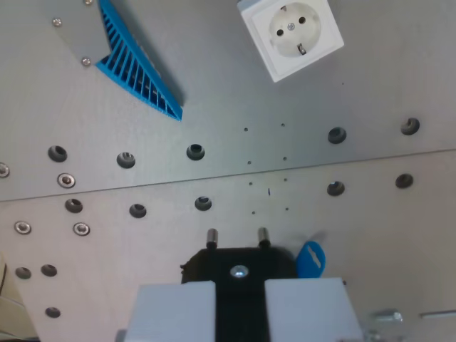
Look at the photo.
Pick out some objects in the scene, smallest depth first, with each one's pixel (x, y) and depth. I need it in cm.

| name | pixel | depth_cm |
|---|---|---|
| metal bolt | [57, 22] | 32.9 |
| metal bolt | [85, 61] | 34.4 |
| white power socket | [289, 36] | 34.7 |
| blue plastic bracket | [127, 65] | 36.1 |
| metal bolt | [4, 169] | 43.3 |
| metal bolt | [65, 180] | 44.0 |
| metal bolt | [23, 228] | 46.7 |
| metal bolt | [81, 229] | 46.9 |
| blue plastic loop | [306, 266] | 47.3 |
| metal rod | [427, 315] | 54.3 |

